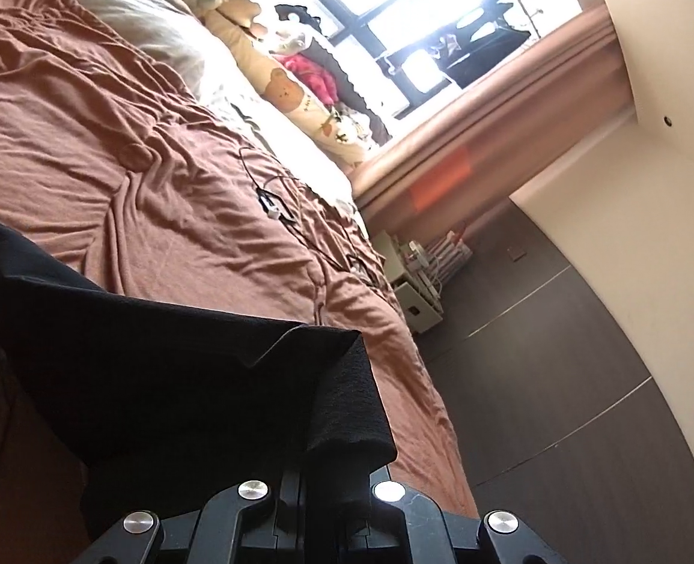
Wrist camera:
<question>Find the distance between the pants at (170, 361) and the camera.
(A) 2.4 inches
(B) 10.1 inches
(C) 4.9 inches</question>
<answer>(C) 4.9 inches</answer>
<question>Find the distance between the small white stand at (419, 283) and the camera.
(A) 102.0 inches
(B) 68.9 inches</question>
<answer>(B) 68.9 inches</answer>
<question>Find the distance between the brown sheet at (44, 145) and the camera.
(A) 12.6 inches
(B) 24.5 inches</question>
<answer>(A) 12.6 inches</answer>
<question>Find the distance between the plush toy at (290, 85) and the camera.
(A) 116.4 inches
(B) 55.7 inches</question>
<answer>(B) 55.7 inches</answer>
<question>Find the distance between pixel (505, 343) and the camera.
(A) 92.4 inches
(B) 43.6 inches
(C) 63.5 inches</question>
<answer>(C) 63.5 inches</answer>
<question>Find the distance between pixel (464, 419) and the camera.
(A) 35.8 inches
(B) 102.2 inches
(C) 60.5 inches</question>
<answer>(C) 60.5 inches</answer>
